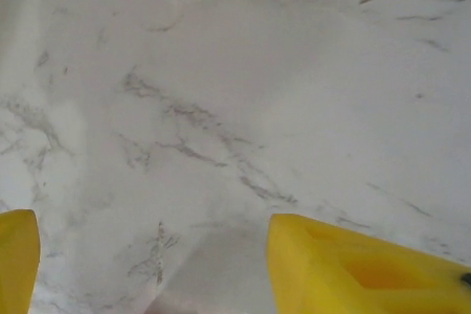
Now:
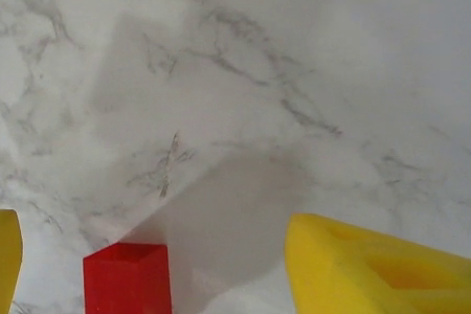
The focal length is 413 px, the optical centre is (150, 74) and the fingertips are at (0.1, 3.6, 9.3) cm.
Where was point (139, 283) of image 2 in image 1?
out of view
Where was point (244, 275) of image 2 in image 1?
out of view
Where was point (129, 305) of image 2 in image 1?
out of view
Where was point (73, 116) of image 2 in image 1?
[75, 217]
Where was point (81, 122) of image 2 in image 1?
[82, 222]
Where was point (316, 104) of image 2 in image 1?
[270, 177]
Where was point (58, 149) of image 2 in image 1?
[67, 249]
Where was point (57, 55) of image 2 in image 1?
[54, 164]
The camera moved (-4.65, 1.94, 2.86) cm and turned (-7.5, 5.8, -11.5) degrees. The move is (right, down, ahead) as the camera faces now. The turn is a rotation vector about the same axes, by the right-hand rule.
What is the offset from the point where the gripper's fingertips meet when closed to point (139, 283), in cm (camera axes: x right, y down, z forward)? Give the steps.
Same point in image 1: out of view, so can't triangulate
Estimated depth ≈ 18.5 cm
Right of the camera = (x - centre x) × depth / focal length = (139 - 150) × 18.5 / 413 = -0.5 cm
Down from the camera = (y - centre y) × depth / focal length = (283 - 74) × 18.5 / 413 = 9.4 cm
From the fingertips = (right, down, depth) - fingertips = (-0.5, 9.4, 18.5) - (0.1, 3.6, 9.3) = (-0.6, 5.8, 9.2) cm
Between the fingers? no
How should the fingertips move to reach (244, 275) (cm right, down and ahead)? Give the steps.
Same point in image 1: out of view, so can't triangulate
Estimated depth ≈ 19.5 cm
Right of the camera = (x - centre x) × depth / focal length = (244 - 150) × 19.5 / 413 = 4.4 cm
Down from the camera = (y - centre y) × depth / focal length = (275 - 74) × 19.5 / 413 = 9.5 cm
From the fingertips = (right, down, depth) - fingertips = (4.4, 9.5, 19.5) - (0.1, 3.6, 9.3) = (4.3, 5.9, 10.2) cm
Between the fingers? no
